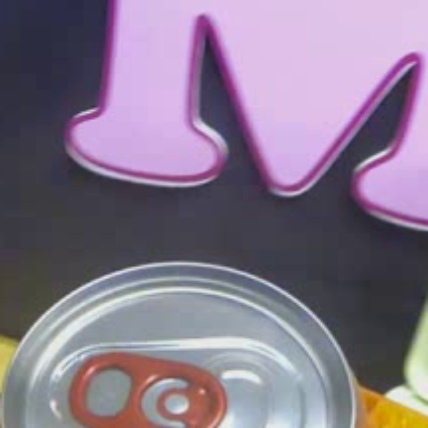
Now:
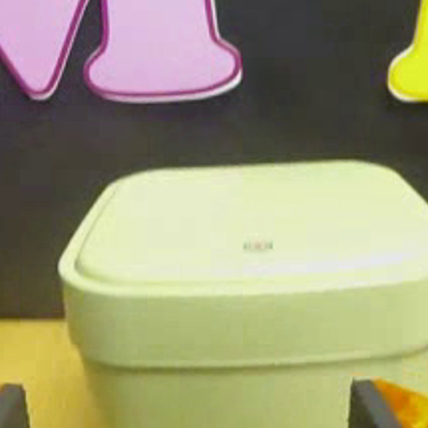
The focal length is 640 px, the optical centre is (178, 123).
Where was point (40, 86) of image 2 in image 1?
[290, 181]
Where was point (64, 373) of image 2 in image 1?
out of view
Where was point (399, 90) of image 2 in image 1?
out of view
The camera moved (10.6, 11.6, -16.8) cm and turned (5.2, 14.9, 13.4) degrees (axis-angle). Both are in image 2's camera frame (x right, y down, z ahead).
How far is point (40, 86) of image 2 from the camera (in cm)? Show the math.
Match in image 1: (290, 181)
Lens distortion: too large to triangulate
Depth: about 60.3 cm
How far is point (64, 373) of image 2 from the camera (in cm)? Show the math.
Match in image 1: out of view, so can't triangulate
Depth: about 63.0 cm
